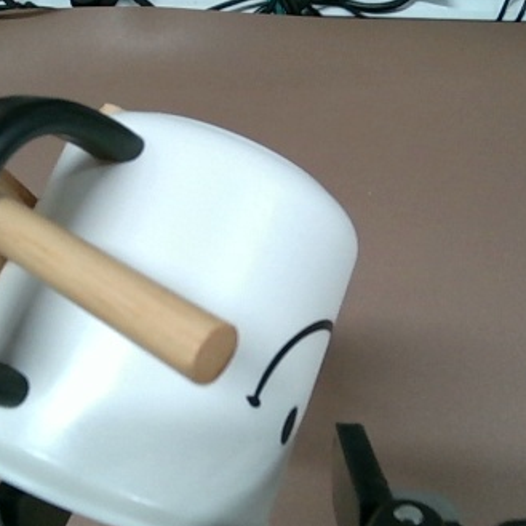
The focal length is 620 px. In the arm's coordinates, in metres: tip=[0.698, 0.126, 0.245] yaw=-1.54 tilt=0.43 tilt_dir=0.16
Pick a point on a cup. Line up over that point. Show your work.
Cup: at (157, 454)
Where the gripper would land: (202, 471)
Error right in the image: about -0.004 m
Error up in the image: about 0.004 m
Image right, in the arm's axes = (cos(yaw), sin(yaw)) = (cos(-1.54), sin(-1.54)) = (0.031, -1.000)
Image up, in the arm's axes = (-sin(yaw), cos(yaw)) = (1.000, 0.031)
Move = error right * image right + error up * image up = -0.004 * (0.031, -1.000) + 0.004 * (1.000, 0.031) = (0.004, 0.004) m
New position = tip + move = (0.698, 0.126) + (0.004, 0.004) = (0.702, 0.130) m
Length of the move = sqrt(0.004^2 + 0.004^2) = 0.006 m
Already lined up (within 0.02 m)? 0.006 < 0.02, so yes
